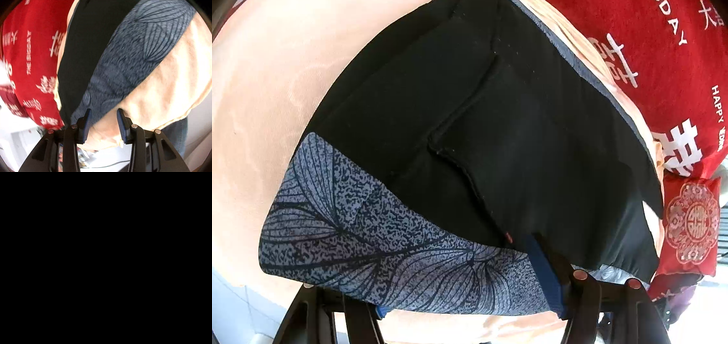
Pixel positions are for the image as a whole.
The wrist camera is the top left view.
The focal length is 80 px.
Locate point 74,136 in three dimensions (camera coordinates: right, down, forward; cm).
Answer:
(-2.8, 4.2, 6.1)

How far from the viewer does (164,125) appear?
9.0cm

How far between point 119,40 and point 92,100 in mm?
118

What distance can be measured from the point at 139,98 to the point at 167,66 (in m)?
0.057

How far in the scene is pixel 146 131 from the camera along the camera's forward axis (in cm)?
6.9

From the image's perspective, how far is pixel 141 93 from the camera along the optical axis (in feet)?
0.329

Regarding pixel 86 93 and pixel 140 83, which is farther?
pixel 86 93

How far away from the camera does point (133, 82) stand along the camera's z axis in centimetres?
9.9

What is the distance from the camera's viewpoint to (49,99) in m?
0.664

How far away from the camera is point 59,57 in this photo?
0.392 metres

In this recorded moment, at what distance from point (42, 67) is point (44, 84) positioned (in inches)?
6.50

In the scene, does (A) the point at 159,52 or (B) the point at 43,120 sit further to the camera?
(B) the point at 43,120

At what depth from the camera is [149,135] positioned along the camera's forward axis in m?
0.064

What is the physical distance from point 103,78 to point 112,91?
26mm

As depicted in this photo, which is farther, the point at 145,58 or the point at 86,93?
the point at 86,93

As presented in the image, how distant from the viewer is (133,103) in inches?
4.40

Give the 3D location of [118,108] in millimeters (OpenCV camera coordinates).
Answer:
(21, 30, 123)
